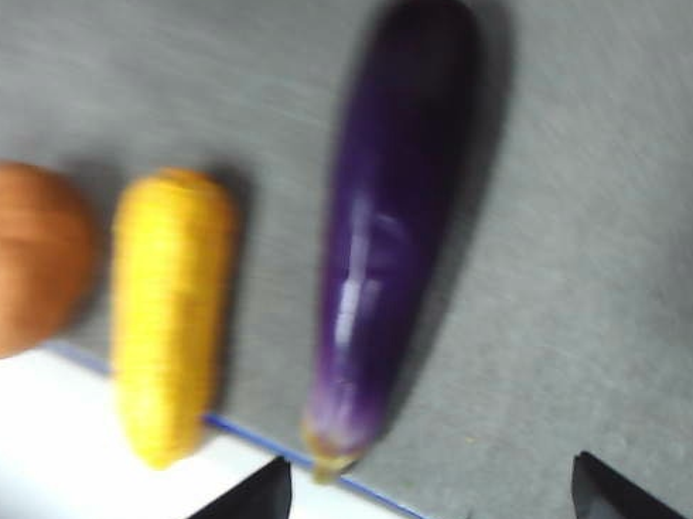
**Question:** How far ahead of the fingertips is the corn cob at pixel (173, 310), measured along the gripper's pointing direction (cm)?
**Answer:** I'd say 14.5 centimetres.

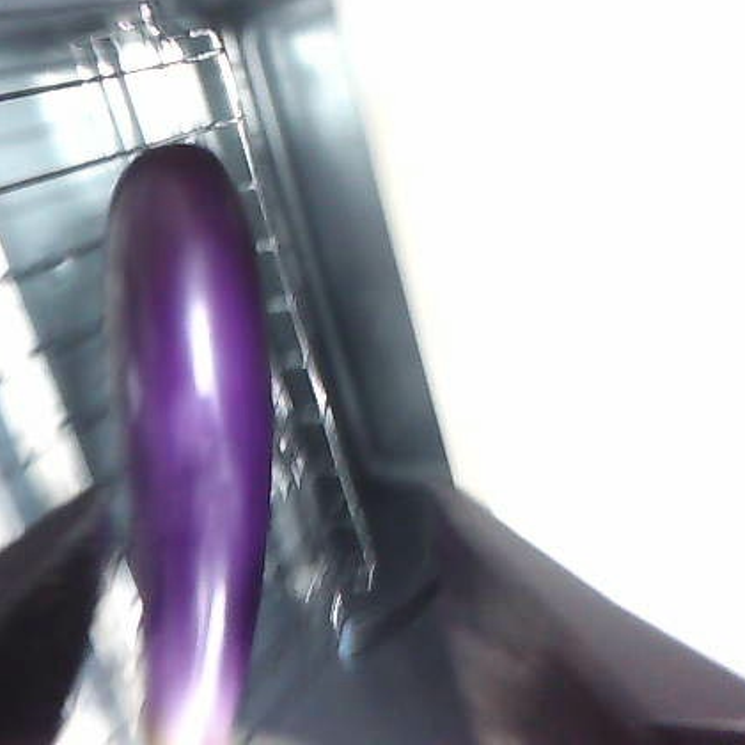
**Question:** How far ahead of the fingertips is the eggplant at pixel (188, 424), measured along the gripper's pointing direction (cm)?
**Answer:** I'd say 8.8 centimetres.

